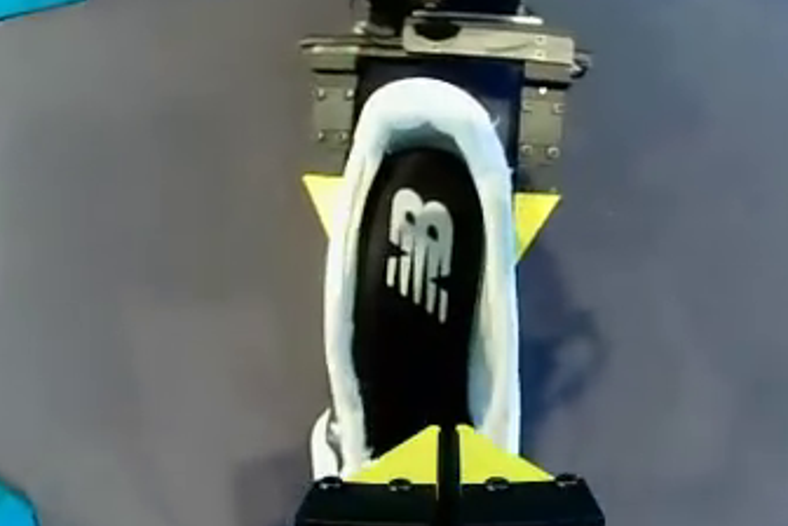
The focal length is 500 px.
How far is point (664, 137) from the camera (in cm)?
27.7
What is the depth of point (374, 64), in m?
0.220
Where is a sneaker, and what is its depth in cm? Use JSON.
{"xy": [420, 264], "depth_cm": 23.0}
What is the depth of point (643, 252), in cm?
27.1
